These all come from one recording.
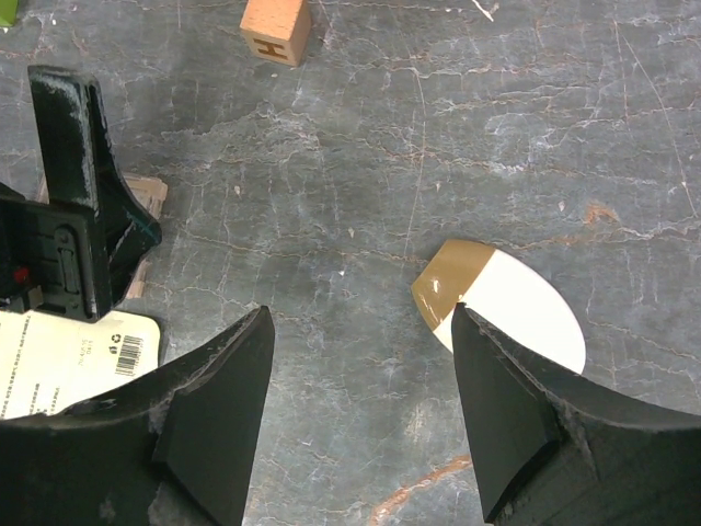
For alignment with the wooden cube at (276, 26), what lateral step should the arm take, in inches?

left 1.9

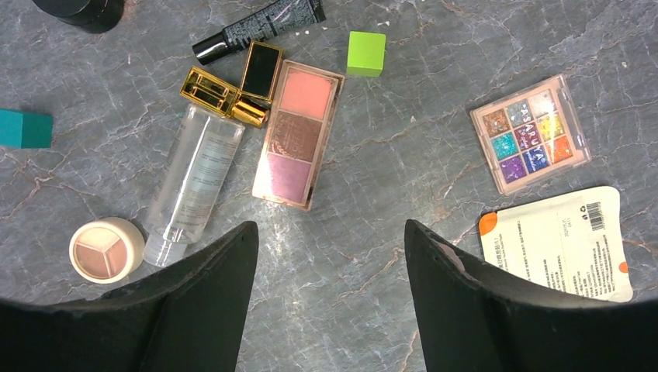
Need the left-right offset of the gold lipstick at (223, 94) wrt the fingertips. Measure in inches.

left 3.0

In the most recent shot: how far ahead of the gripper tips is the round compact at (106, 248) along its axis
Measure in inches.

1.8

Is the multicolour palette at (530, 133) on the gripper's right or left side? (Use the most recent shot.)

right

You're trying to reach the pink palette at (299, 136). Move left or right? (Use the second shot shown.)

left

